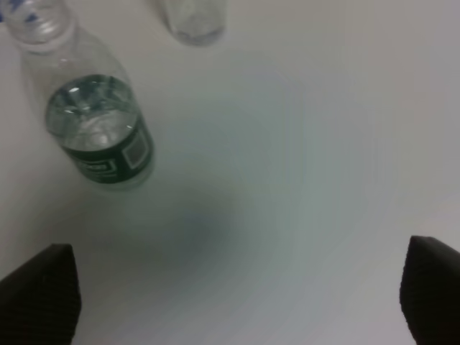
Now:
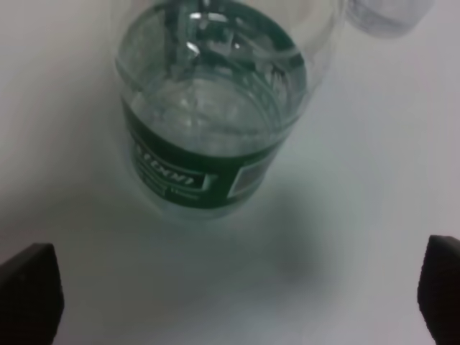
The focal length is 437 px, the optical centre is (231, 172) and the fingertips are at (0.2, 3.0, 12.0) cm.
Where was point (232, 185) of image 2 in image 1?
[127, 160]
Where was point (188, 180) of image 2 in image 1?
[103, 166]
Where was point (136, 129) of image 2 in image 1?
[72, 154]
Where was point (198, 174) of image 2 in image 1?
[104, 161]
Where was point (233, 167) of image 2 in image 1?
[118, 150]
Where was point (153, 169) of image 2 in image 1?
[87, 169]
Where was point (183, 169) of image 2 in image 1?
[96, 162]
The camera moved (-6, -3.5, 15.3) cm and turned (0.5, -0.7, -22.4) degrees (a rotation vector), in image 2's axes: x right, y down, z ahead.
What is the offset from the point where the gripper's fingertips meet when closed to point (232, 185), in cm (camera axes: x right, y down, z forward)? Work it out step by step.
Match in image 1: (127, 160)
Lens distortion: small
Without the rotation = (127, 160) rotated by (-0.5, 0.7, 22.4) degrees = (144, 126)
Parallax in x = 144 − 232 = -88 px
Pixels from centre = 144 − 231 = -87 px
Depth = (focal length × move right − pixels from centre × move ahead) ÷ parallax = (437 × (-6) − (-87) × 15.3) ÷ (-88) = (-2622 − (-1331.1)) ÷ (-88) = -1290.9 ÷ (-88) = 14.7 cm
Right of the camera = (x − centre x) × depth ÷ focal length = (232 − 231) × 14.7 ÷ 437 = 0.0 cm
Down from the camera = (y − centre y) × depth ÷ focal length = (185 − 172) × 14.7 ÷ 437 = 0.4 cm
From the fingertips = (right, down, depth) − fingertips = (0.0, 0.4, 14.7) − (0.2, 3.0, 12.0) = (-0.2, -2.6, 2.7) cm
Between the fingers? no
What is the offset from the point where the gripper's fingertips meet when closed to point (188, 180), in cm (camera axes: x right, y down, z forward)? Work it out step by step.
Match in image 1: (103, 166)
Lens distortion: small
Without the rotation = (103, 166) rotated by (-0.5, 0.7, 22.4) degrees = (120, 123)
Parallax in x = 120 − 188 = -68 px
Pixels from centre = 120 − 231 = -111 px
Depth = (focal length × move right − pixels from centre × move ahead) ÷ parallax = (437 × (-6) − (-111) × 15.3) ÷ (-68) = (-2622 − (-1698.3)) ÷ (-68) = -923.7 ÷ (-68) = 13.6 cm
Right of the camera = (x − centre x) × depth ÷ focal length = (188 − 231) × 13.6 ÷ 437 = -1.3 cm
Down from the camera = (y − centre y) × depth ÷ focal length = (180 − 172) × 13.6 ÷ 437 = 0.2 cm
From the fingertips = (right, down, depth) − fingertips = (-1.3, 0.2, 13.6) − (0.2, 3.0, 12.0) = (-1.5, -2.8, 1.6) cm
Between the fingers? no
